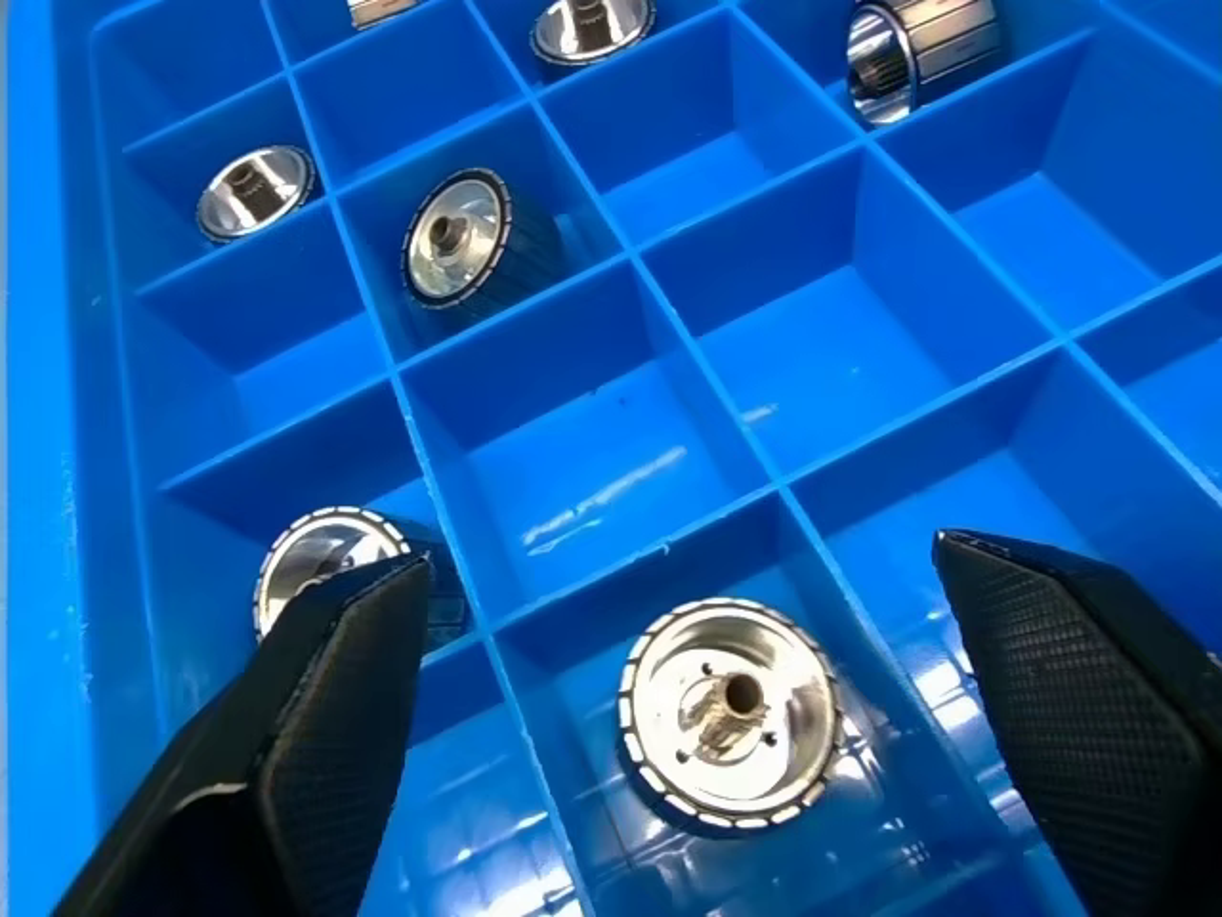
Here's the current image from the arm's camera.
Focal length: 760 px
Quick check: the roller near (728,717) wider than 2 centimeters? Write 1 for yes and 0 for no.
1
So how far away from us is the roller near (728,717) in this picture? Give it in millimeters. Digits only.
119
